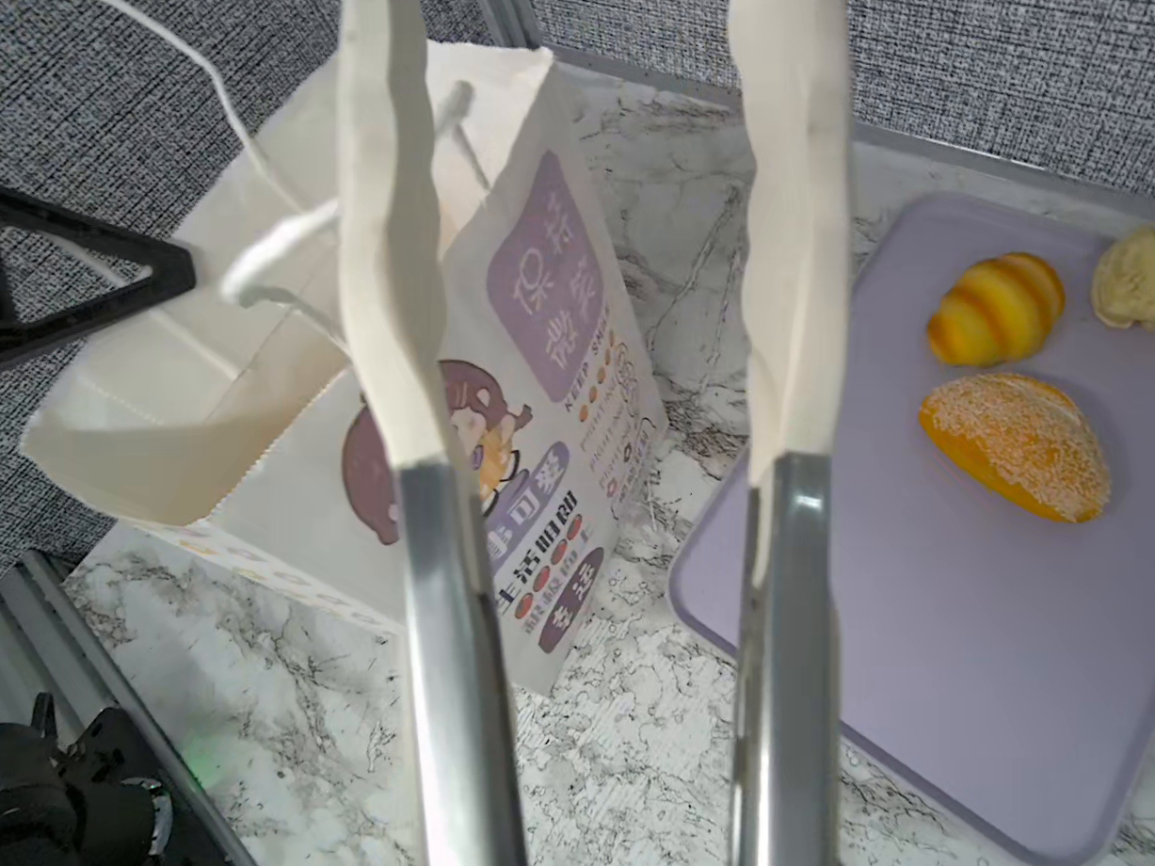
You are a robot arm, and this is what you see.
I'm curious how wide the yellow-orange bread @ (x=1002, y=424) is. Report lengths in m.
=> approx. 0.068 m
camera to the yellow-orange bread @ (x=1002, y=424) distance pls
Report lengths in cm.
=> approx. 37.0 cm
